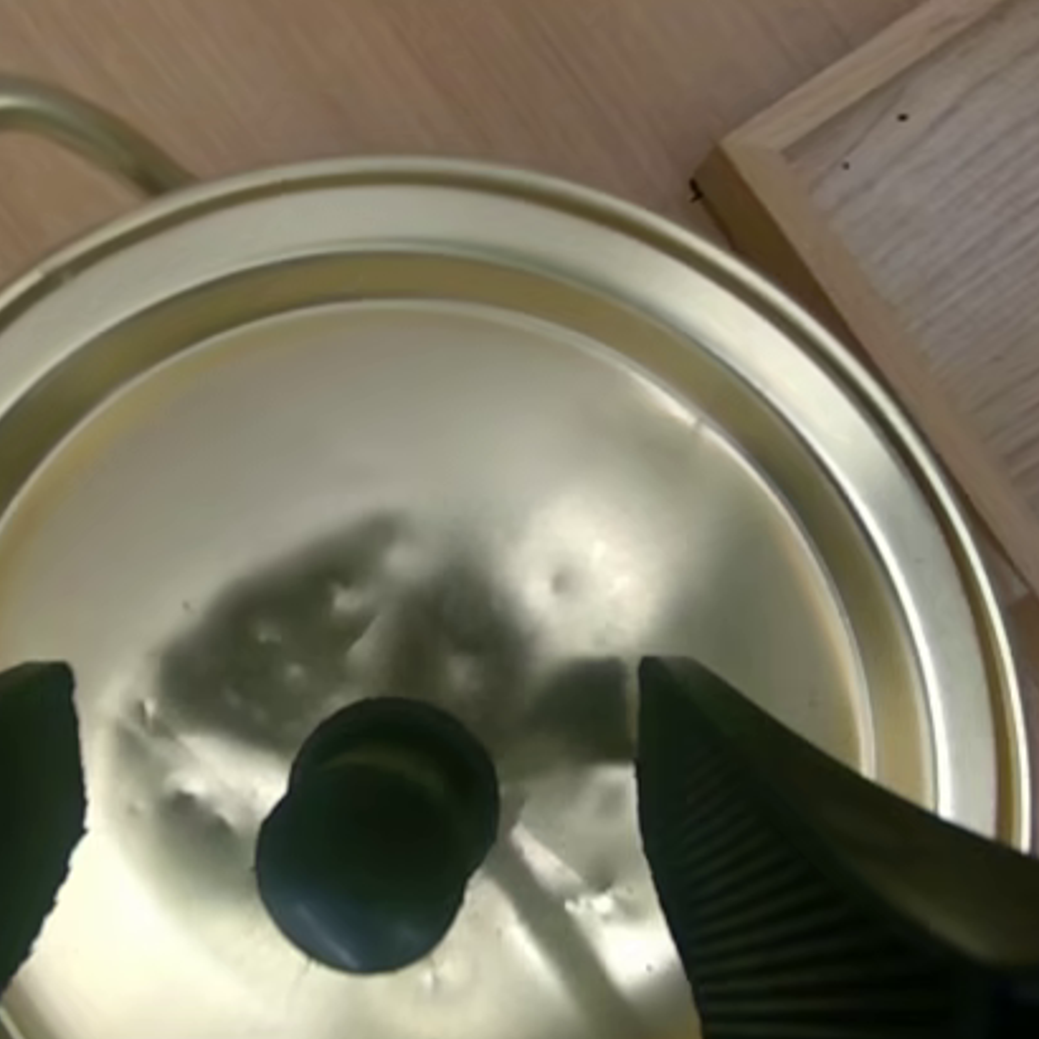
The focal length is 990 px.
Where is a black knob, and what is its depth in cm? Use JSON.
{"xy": [373, 829], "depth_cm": 10.6}
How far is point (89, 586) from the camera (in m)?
0.140
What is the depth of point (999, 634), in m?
0.131
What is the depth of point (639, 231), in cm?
13.3
